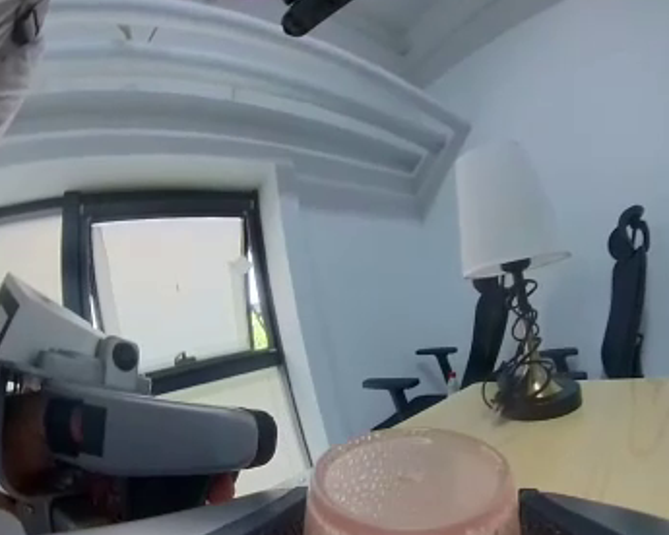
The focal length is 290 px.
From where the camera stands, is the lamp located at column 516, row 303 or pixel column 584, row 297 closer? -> It looks like the lamp located at column 516, row 303 is nearer.
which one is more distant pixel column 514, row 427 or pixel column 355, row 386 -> Pixel column 355, row 386 is farther.
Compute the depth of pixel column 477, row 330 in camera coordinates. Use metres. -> The camera is 0.902 meters from pixel column 477, row 330.
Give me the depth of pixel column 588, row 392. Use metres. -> Roughly 0.299 meters from the viewpoint.
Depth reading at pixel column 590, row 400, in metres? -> 0.273 meters from the camera.
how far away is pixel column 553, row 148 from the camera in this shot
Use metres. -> The depth is 1.211 meters.
